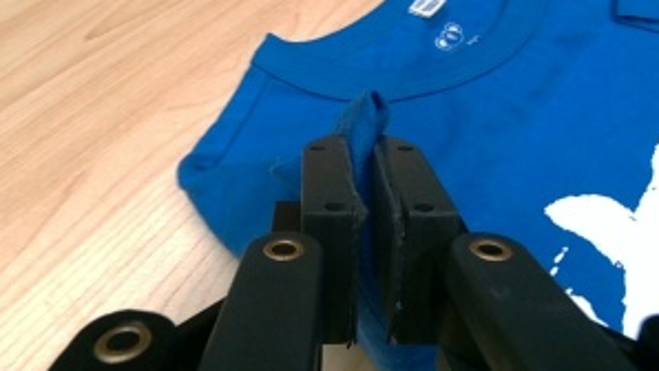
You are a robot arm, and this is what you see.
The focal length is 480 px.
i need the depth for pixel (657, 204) 18.3 centimeters
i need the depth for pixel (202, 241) 18.4 centimeters
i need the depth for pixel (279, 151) 19.5 centimeters
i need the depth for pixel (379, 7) 22.7 centimeters
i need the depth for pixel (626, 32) 21.8 centimeters
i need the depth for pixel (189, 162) 19.2 centimeters
